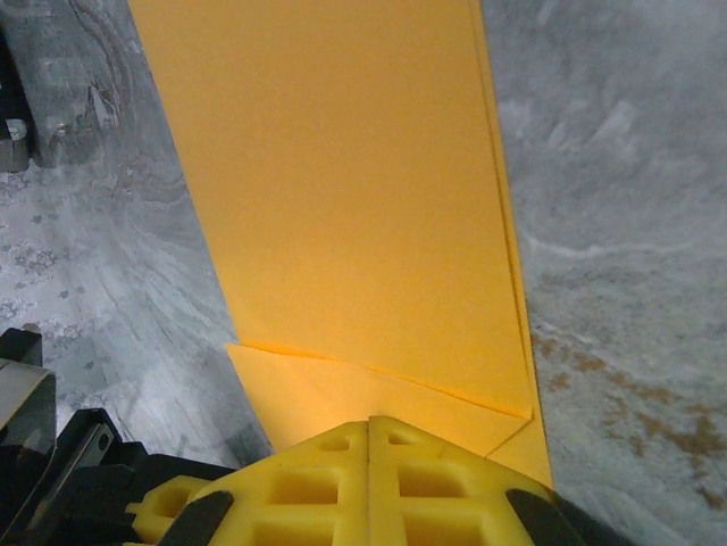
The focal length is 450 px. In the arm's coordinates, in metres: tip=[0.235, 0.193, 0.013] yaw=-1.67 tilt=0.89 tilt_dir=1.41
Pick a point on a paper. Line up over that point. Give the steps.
Paper: pixel (334, 122)
Going straight down, the gripper lands at: (380, 435)
Error right in the picture ≈ -0.008 m
Error up in the picture ≈ 0.063 m
Picture right, in the arm's axes = (cos(yaw), sin(yaw)) = (cos(-1.67), sin(-1.67)) = (-0.099, -0.995)
Picture up, in the arm's axes = (-sin(yaw), cos(yaw)) = (0.995, -0.099)
Move = error right × picture right + error up × picture up = -0.008 × (-0.099, -0.995) + 0.063 × (0.995, -0.099) = (0.063, 0.002) m
Target = tip + move = (0.235, 0.193) + (0.063, 0.002) = (0.298, 0.195) m
Distance to move = √(0.063² + 0.002²) = 0.063 m
Lined up to begin with (within 0.02 m)? 0.063 ≥ 0.02, so no
